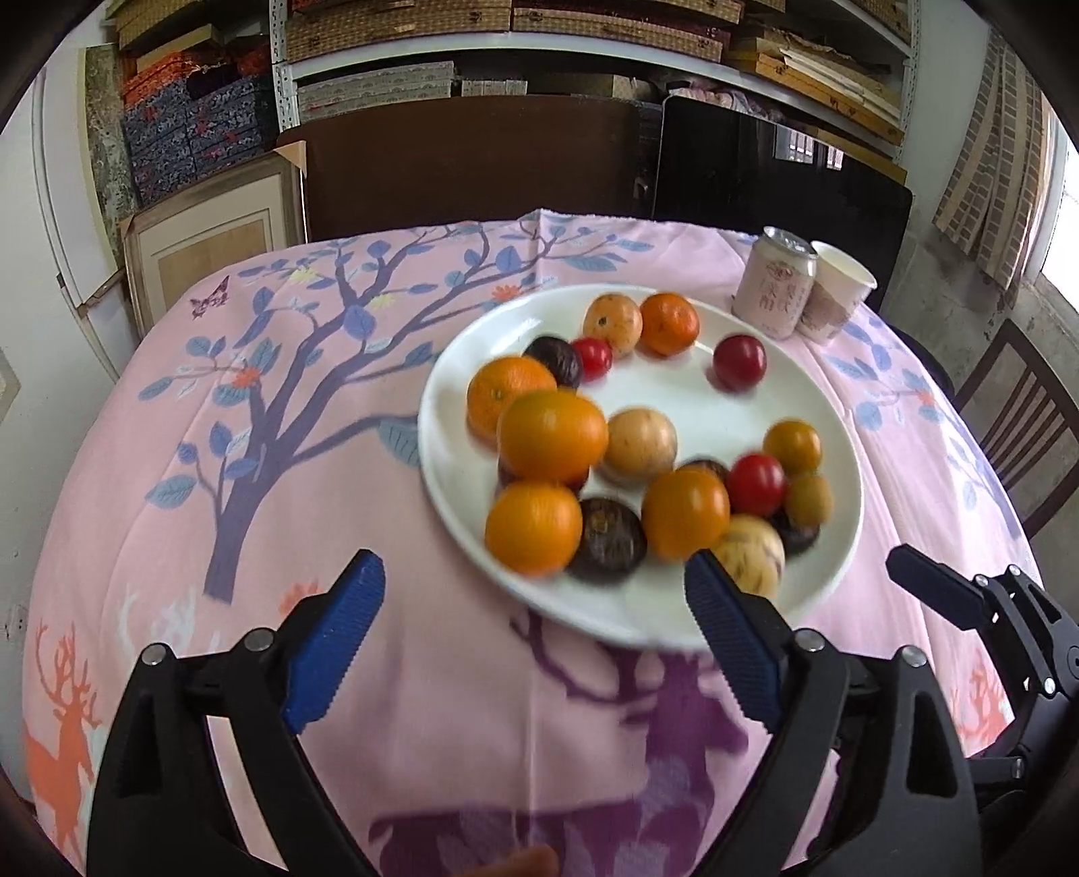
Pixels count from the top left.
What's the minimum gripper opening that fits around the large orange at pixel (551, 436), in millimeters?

42

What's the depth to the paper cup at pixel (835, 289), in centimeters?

27.9

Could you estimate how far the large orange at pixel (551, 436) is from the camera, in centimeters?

14.7

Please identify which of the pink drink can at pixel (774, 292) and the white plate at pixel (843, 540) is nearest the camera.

white plate

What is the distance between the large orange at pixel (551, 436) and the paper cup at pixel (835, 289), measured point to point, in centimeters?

32.4

